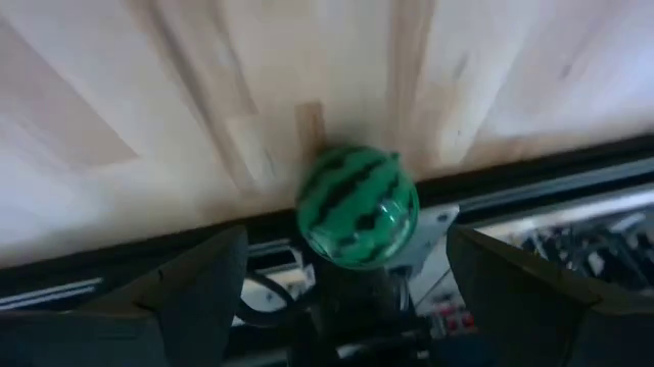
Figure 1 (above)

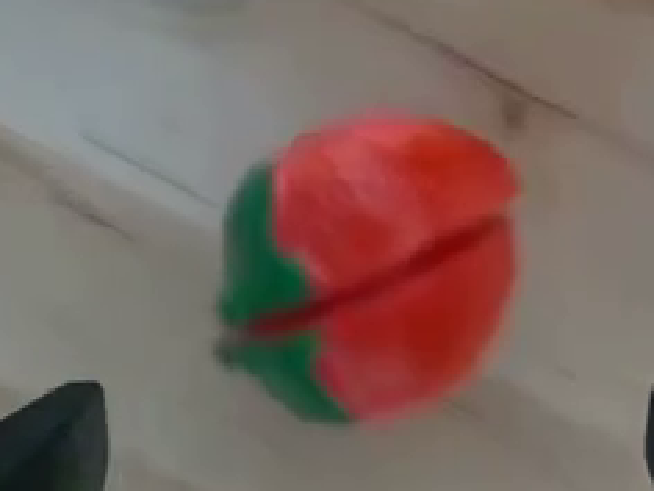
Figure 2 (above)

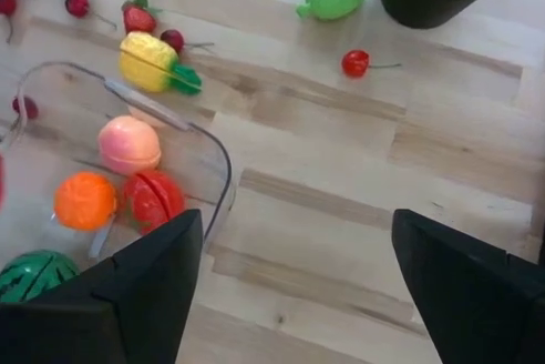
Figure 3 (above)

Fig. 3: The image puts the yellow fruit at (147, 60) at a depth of 323 mm.
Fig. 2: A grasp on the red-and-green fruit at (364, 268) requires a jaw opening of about 43 mm.
